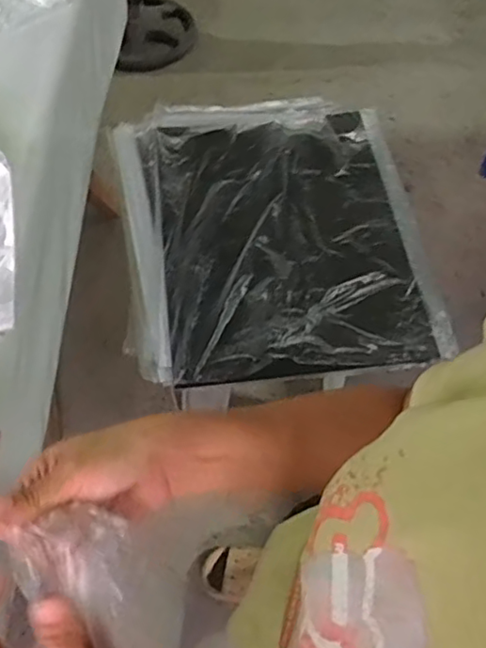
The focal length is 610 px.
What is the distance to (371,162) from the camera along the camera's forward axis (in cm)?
102.9

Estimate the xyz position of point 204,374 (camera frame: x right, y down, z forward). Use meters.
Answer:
(-0.054, 0.069, 0.853)

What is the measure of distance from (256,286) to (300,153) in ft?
0.882

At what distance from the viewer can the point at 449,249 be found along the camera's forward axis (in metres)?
1.697

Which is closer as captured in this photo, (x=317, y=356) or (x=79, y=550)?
(x=79, y=550)

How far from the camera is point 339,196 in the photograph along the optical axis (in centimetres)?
101.1

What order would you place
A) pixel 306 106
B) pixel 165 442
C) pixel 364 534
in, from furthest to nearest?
pixel 306 106, pixel 165 442, pixel 364 534

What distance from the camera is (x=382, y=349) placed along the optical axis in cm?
87.7

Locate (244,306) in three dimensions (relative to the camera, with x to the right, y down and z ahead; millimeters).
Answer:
(3, -27, 920)

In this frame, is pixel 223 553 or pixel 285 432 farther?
pixel 223 553

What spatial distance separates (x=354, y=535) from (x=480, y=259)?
4.959 feet

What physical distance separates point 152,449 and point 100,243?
1191mm

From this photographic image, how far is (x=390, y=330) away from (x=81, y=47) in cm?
66.2

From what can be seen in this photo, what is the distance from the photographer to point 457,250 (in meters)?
1.693

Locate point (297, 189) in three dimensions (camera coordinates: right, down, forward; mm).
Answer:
(90, -223, 1009)

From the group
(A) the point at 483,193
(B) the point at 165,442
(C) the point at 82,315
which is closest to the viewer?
(B) the point at 165,442

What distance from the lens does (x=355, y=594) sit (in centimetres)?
30.3

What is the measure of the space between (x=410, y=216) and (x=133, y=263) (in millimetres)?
450

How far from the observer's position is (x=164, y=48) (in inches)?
76.67

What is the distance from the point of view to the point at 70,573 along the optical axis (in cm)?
33.3

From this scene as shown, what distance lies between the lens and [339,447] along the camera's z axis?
0.426 meters

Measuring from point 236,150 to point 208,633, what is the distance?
3.003 ft

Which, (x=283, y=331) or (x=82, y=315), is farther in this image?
(x=82, y=315)
